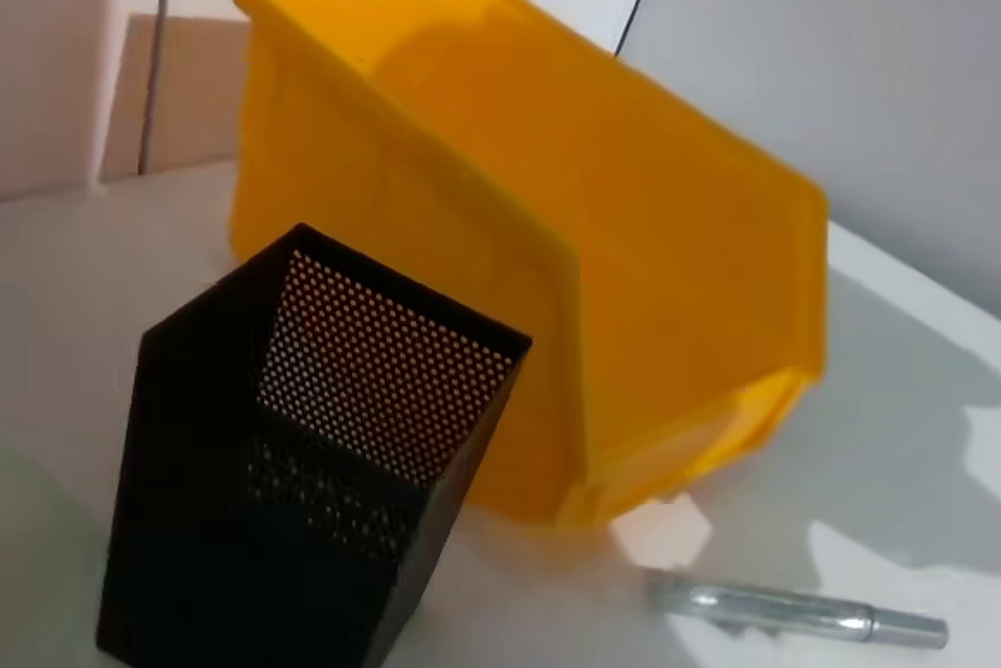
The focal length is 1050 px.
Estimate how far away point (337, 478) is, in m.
0.222
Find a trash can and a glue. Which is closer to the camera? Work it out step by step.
Trash can: at (558, 264), depth ≈ 29.5 cm
Glue: at (798, 611), depth ≈ 36.0 cm
Depths: 29.5 < 36.0
Answer: trash can
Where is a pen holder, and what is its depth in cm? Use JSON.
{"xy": [299, 537], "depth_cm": 23.6}
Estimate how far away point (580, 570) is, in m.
0.363
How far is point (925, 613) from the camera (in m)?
0.396
